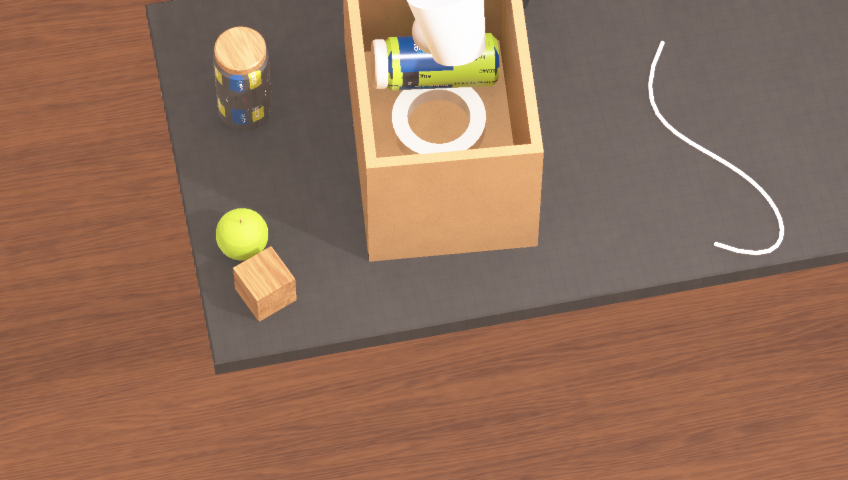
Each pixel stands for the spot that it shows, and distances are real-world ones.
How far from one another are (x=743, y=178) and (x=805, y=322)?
0.96m

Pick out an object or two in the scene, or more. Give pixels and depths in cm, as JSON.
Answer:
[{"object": "jar", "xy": [423, 71], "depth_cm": 408.8}]

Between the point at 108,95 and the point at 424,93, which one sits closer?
the point at 424,93

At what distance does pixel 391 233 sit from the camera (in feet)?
13.13

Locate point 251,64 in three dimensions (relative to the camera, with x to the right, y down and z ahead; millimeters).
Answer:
(-201, -205, 4021)

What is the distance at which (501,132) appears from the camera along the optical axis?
4139 millimetres

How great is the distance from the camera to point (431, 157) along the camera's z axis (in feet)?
12.70

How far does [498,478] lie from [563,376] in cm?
18.8

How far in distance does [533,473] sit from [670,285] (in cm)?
91.8

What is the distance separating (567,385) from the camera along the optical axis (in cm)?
498.2

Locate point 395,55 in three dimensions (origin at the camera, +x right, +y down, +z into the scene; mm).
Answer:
(-34, -219, 4083)

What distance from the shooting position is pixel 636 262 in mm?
4057

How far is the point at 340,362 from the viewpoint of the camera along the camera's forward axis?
4999 millimetres

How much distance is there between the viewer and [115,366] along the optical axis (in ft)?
16.39

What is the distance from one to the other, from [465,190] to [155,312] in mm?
1201

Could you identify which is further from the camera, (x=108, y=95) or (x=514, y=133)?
(x=108, y=95)

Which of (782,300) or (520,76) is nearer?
(520,76)

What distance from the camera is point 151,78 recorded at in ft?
17.16
